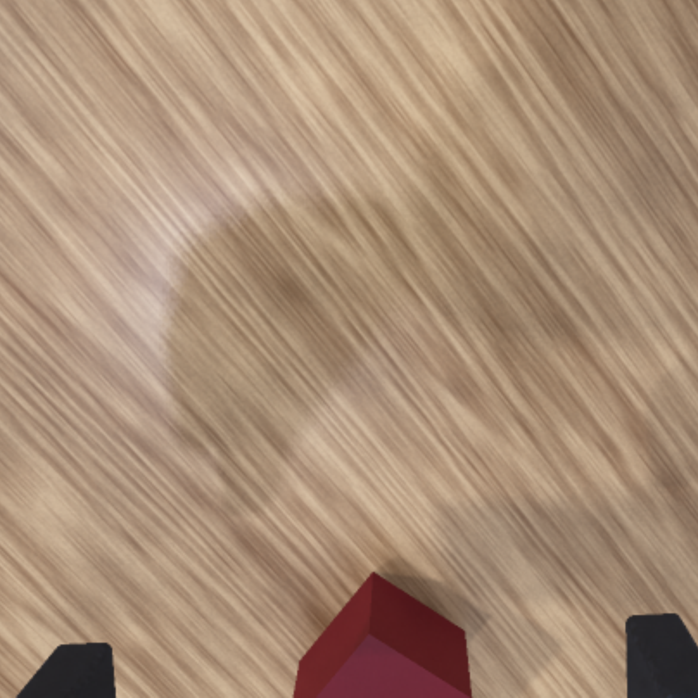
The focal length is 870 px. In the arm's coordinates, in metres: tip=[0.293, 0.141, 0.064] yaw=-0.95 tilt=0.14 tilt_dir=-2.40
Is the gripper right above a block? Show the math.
Block: at (386, 650)
Going straight down, the gripper lands at: (383, 506)
Gap right in the image ~ 0.000 m
Gap up in the image ~ -0.021 m
Image right, in the arm's axes = (cos(yaw), sin(yaw)) = (cos(-0.95), sin(-0.95)) = (0.582, -0.813)
Image up, in the arm's axes = (-sin(yaw), cos(yaw)) = (0.813, 0.582)
Move = gap right * image right + gap up * image up = 0.000 * (0.582, -0.813) + (-0.021) * (0.813, 0.582) = (-0.017, -0.012) m
New position = tip + move = (0.293, 0.141) + (-0.017, -0.012) = (0.276, 0.129) m
Distance to move = sqrt((-0.017)**2 + (-0.012)**2) = 0.021 m
Lined up (within 0.02 m)? 0.021 >= 0.02, so no
